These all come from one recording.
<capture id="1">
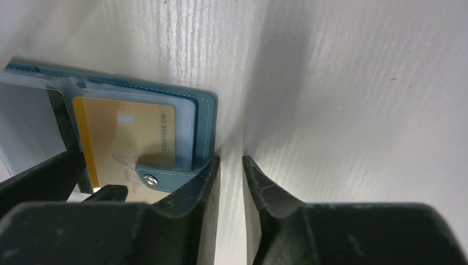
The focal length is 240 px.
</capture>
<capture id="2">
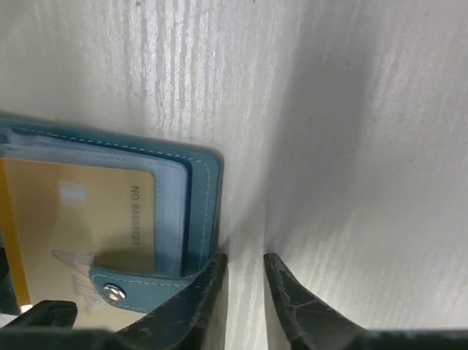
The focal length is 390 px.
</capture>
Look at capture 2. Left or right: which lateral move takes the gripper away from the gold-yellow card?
right
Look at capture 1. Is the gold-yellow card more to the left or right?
left
